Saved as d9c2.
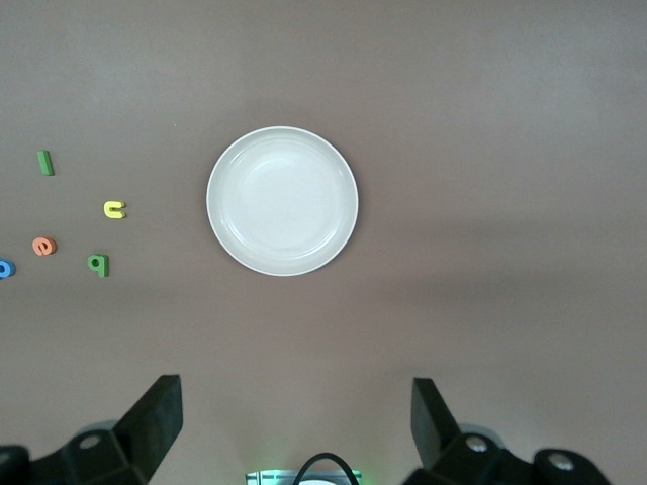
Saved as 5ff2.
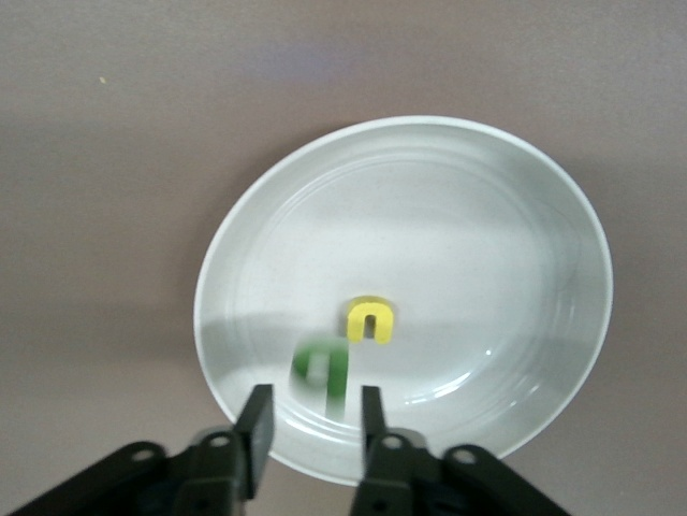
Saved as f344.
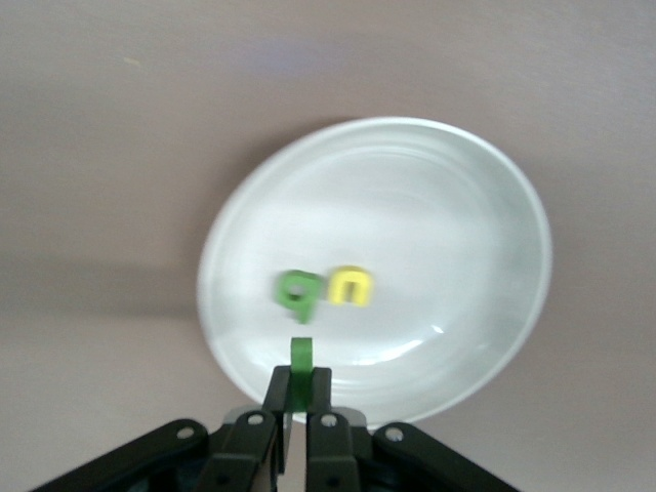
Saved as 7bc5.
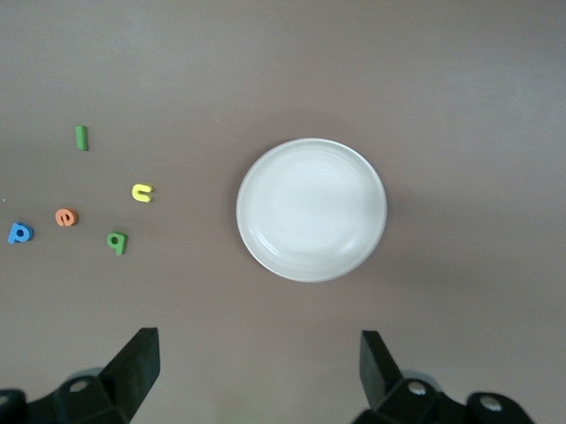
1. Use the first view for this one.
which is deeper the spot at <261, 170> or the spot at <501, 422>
the spot at <501, 422>
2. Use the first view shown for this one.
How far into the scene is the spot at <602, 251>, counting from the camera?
about 0.564 m
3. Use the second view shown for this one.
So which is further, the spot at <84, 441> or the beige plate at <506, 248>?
the spot at <84, 441>
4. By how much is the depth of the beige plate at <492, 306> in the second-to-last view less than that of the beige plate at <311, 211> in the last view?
0.225 m
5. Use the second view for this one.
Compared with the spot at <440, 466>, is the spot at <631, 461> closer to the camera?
nope
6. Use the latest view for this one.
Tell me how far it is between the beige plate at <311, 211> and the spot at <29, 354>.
about 0.506 m
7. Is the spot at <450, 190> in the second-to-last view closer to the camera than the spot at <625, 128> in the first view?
yep
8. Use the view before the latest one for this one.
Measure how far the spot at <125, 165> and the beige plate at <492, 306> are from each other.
about 0.230 m
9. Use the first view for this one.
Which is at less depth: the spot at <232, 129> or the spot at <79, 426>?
the spot at <232, 129>
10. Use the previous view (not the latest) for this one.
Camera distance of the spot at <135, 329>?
about 0.242 m
